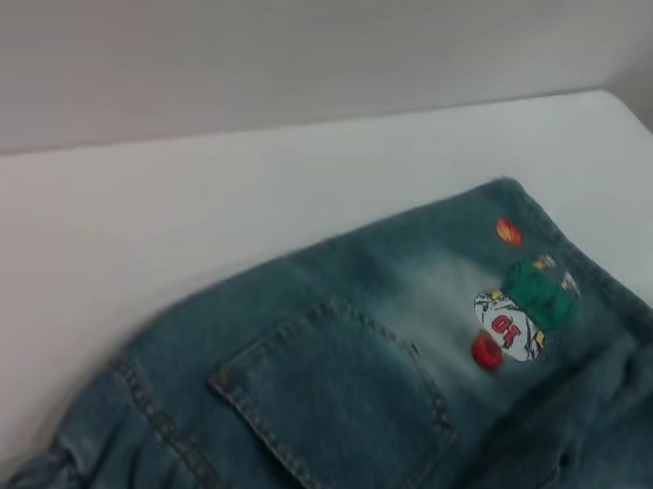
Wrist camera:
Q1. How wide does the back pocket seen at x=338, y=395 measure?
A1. Approximately 11.6 cm

